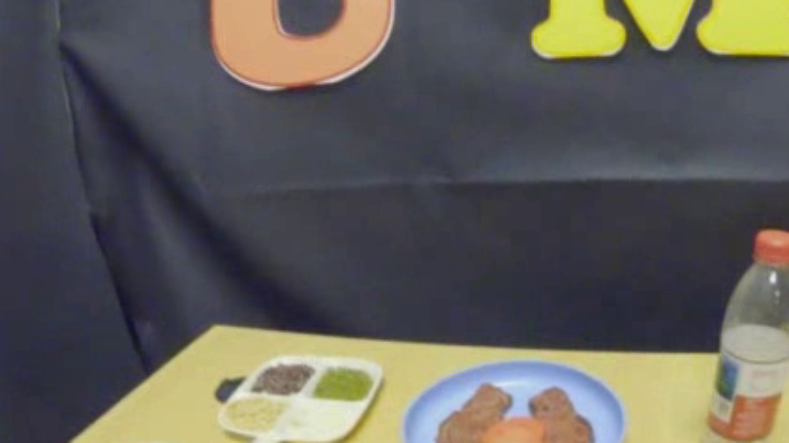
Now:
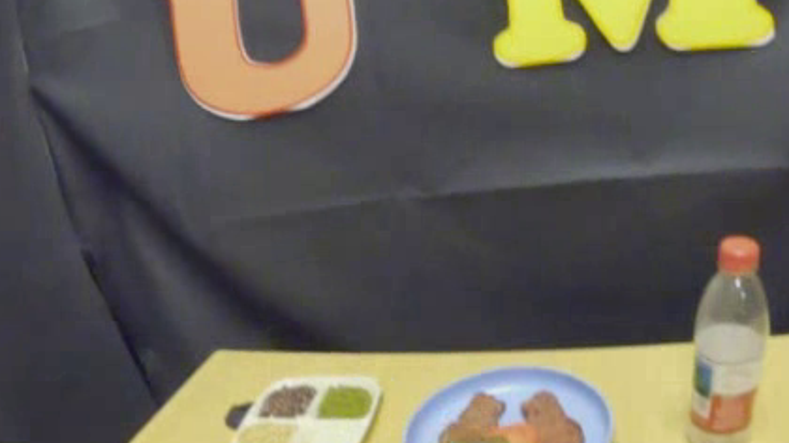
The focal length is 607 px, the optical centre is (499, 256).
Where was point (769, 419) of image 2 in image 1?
[788, 432]
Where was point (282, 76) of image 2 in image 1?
[315, 49]
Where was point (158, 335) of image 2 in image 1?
[157, 305]
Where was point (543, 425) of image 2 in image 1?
[551, 421]
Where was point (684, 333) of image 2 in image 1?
[707, 337]
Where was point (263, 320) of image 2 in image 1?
[267, 298]
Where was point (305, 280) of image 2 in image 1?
[315, 261]
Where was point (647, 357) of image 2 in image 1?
[664, 363]
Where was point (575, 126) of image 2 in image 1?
[608, 124]
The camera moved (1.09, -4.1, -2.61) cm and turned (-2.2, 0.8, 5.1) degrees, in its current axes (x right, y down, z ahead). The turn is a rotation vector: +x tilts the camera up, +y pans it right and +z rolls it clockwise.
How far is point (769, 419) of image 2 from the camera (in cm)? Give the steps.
Same point in image 1: (788, 432)
Lens distortion: too large to triangulate
Estimated depth ≈ 55.4 cm
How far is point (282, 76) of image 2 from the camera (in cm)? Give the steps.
Same point in image 1: (315, 49)
Lens distortion: too large to triangulate
Estimated depth ≈ 77.4 cm
